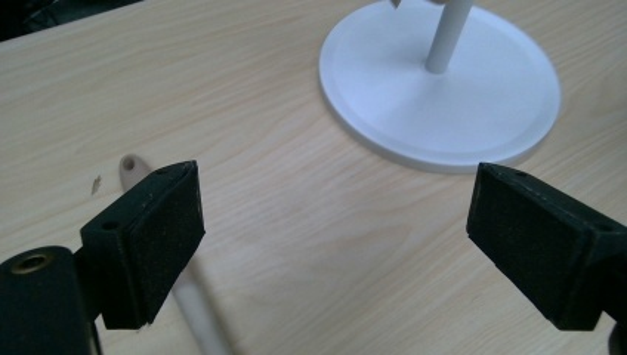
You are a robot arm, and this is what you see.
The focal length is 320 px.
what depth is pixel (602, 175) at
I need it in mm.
245
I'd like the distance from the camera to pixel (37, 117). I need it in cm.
27.5
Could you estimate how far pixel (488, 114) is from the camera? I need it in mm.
263
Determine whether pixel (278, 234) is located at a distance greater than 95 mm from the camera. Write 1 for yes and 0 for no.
1
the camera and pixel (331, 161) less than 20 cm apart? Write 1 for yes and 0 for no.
0
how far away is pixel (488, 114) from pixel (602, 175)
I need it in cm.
9.5
